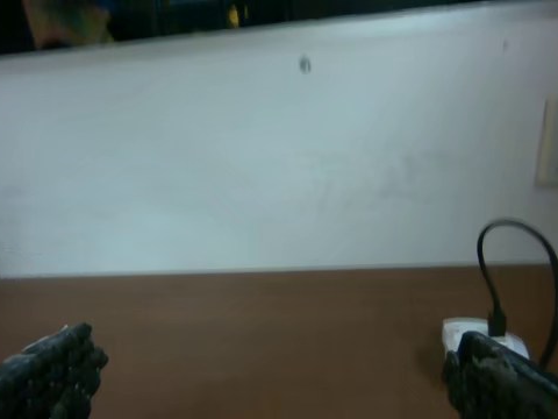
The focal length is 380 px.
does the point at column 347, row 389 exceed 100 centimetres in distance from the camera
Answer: no
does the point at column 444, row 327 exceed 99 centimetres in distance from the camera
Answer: no
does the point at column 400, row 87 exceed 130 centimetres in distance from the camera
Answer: no
